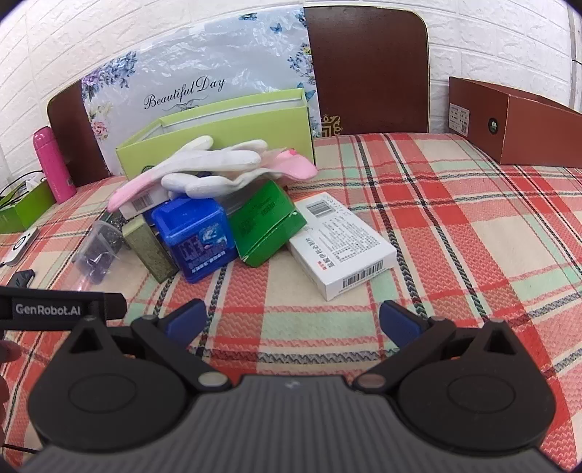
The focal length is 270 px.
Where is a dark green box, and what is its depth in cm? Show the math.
Location: (265, 225)
Edge pixels: (236, 248), (290, 200)
Apparent span = sqrt((290 - 236)^2 + (248 - 200)^2) = 72 px
True span: about 6.1 cm
Distance = focal length * true span / apparent span = 270 * 6.1 / 72 = 22.9 cm
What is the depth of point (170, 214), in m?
0.209
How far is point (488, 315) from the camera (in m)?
0.154
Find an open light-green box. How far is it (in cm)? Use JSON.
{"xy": [218, 131], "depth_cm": 30.3}
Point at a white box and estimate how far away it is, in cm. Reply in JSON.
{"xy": [342, 247], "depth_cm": 20.6}
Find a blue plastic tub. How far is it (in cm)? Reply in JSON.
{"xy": [196, 236], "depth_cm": 20.0}
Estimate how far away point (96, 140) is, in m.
0.458
